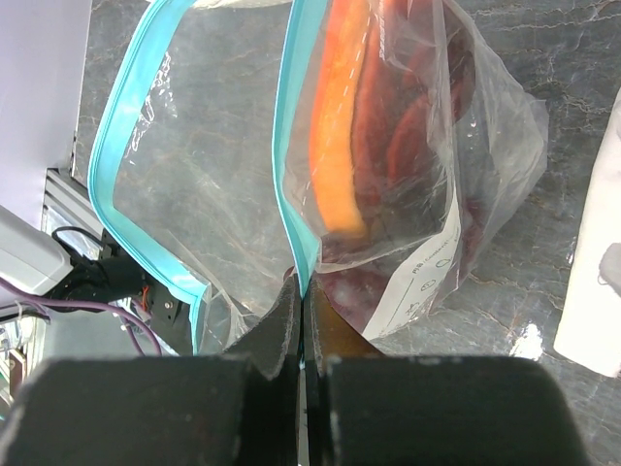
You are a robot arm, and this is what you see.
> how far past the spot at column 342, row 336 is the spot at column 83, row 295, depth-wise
38.3 cm
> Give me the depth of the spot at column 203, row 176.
48.3 cm
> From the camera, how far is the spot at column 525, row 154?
29.2 cm
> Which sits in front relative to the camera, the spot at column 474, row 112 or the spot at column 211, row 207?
The spot at column 474, row 112
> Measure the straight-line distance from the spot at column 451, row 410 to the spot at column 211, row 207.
47.4 cm
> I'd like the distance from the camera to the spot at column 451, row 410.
3.1 cm
